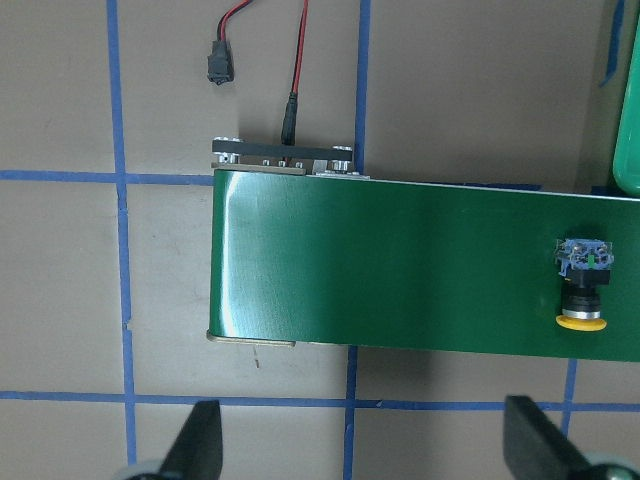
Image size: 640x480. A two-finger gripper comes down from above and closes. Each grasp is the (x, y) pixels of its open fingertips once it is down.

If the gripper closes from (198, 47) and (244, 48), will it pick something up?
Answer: Yes

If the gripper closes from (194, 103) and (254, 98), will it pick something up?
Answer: No

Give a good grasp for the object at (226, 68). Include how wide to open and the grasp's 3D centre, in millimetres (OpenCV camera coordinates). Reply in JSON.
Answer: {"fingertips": [[199, 62], [242, 61]], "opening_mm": 41, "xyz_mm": [-98, -174, 448]}

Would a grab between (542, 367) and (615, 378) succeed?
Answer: No

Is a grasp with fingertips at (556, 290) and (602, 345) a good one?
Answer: No

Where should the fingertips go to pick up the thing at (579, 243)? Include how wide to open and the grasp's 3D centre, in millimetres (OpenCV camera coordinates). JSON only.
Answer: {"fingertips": [[580, 331], [591, 232]], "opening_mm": 90, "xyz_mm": [232, 36, 409]}

